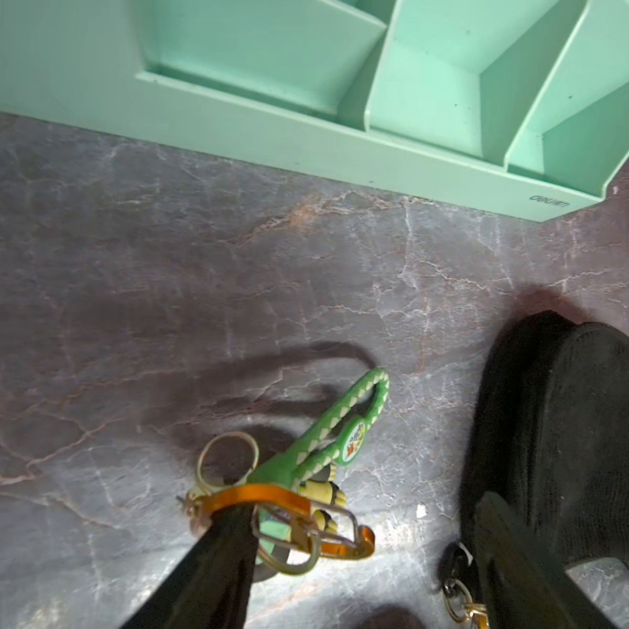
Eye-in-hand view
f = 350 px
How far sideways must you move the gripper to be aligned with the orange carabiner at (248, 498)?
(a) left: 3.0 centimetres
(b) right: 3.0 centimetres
a
